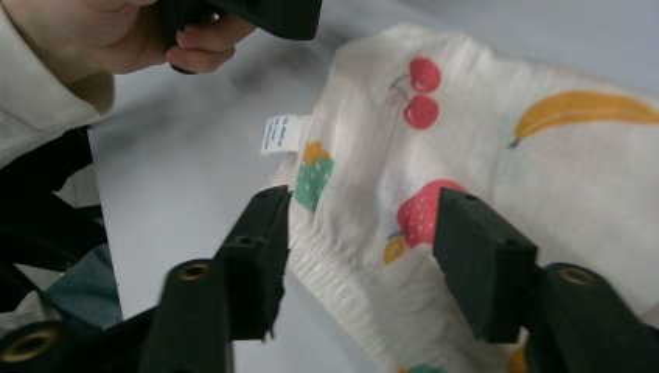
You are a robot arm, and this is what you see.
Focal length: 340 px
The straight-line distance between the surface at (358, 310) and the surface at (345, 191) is 2 inches.
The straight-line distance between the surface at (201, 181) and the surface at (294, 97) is 3 inches.
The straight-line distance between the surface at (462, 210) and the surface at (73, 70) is 10 inches.
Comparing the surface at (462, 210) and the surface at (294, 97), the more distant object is the surface at (294, 97).
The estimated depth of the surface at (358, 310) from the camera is 5 inches.
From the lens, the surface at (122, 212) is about 10 inches away.
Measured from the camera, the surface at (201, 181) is 9 inches away.
